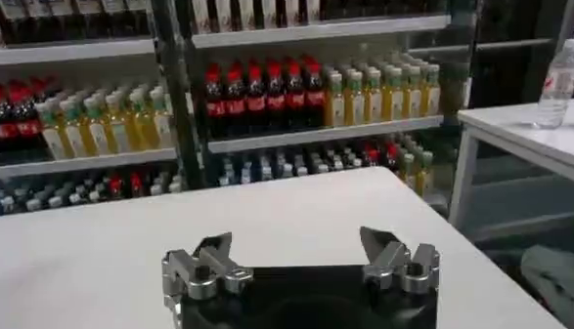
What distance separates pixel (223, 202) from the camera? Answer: About 63.0 cm from the camera.
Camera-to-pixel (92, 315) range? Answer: Around 39.4 cm.
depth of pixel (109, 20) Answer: Somewhere near 103.8 cm.
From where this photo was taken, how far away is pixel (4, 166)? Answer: I'd say 107.6 cm.
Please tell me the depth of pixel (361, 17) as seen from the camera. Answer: Around 112.3 cm.
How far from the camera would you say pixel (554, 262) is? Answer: The depth is 101.6 cm.
